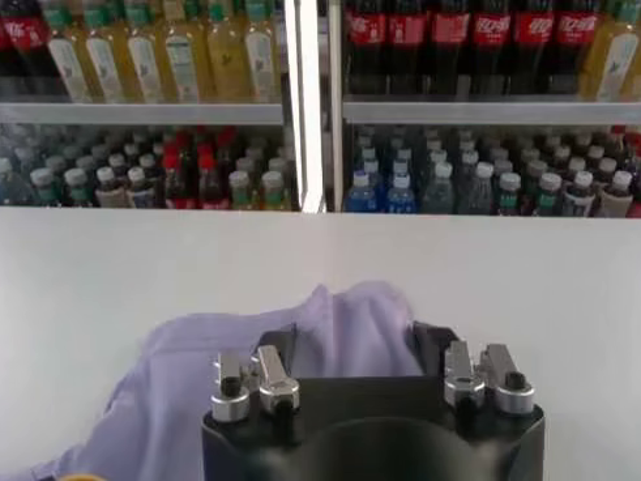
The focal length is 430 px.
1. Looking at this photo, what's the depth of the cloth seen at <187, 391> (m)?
0.209 meters.
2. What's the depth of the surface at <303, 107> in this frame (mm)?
692 millimeters.
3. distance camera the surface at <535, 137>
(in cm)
100.9 centimeters.
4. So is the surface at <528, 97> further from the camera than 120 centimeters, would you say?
No.
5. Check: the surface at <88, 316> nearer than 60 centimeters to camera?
Yes.
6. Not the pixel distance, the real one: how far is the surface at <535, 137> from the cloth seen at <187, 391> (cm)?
103.9 centimeters.
